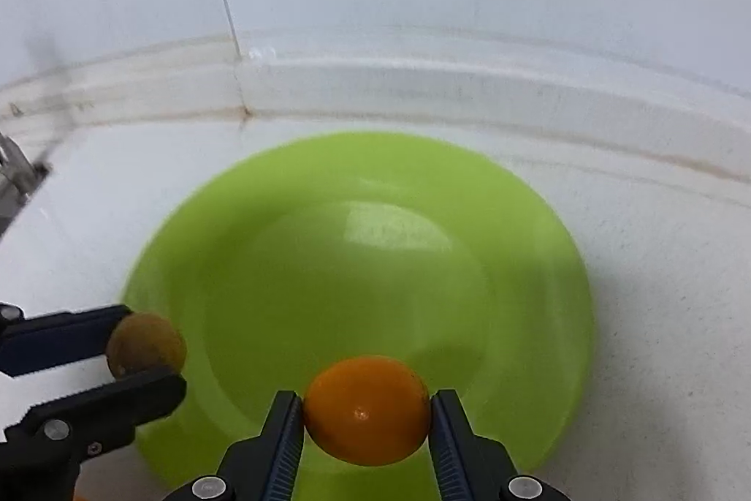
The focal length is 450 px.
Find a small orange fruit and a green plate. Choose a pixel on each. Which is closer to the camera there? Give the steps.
Small orange fruit: at (364, 410), depth ≈ 10.5 cm
Green plate: at (328, 249), depth ≈ 22.1 cm
Depths: 10.5 < 22.1
Answer: small orange fruit
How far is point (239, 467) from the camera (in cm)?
7.9
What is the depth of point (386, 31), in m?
0.251
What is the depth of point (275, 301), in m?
0.206
